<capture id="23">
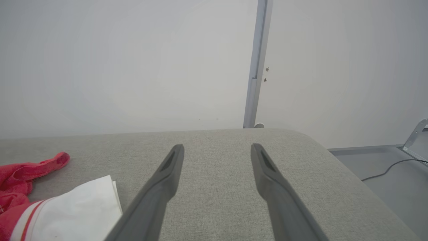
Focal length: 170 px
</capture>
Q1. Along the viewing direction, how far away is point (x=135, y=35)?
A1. Point (x=135, y=35) sits about 437 millimetres away.

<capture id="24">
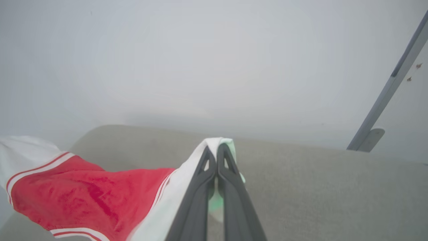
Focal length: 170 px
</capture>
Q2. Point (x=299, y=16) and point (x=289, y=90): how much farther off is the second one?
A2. Depth difference is 126 millimetres.

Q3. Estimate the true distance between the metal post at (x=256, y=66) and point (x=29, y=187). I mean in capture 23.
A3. Close to 630 millimetres.

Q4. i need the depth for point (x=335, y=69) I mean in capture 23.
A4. Roughly 638 millimetres from the viewpoint.

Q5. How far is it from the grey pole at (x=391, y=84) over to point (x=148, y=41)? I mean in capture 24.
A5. I get 617 millimetres.

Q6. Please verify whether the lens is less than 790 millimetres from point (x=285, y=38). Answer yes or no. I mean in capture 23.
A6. Yes.

